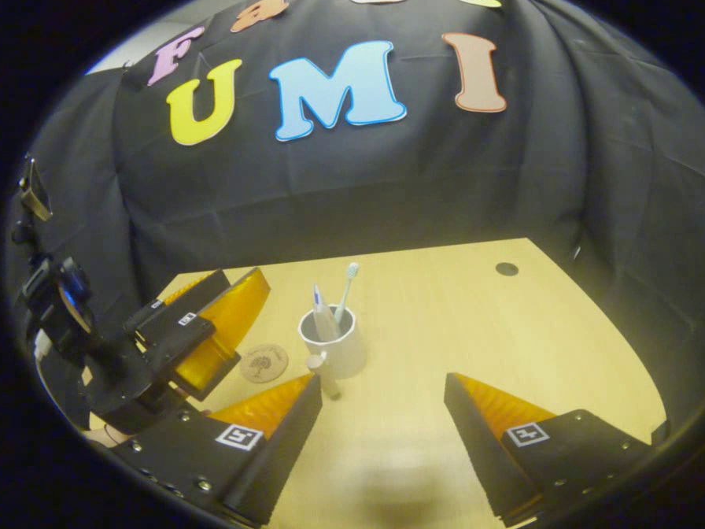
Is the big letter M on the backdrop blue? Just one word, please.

Yes

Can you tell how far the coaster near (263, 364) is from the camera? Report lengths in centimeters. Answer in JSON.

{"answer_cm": 37.0}

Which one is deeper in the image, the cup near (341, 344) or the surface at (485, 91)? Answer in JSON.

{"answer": "surface at (485, 91)"}

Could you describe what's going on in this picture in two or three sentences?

A fisheye view shows a light wooden table with a few small items on it, in front of a dark cloth backdrop decorated with colourful letters. Two black grippers with orange-lined fingers reach in, one from the left and one from the bottom edge.

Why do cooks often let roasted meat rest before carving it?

Resting helps the meat hold on to its juices, so less runs out when it is cut.

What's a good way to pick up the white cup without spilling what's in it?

Grip its handle and keep it upright.

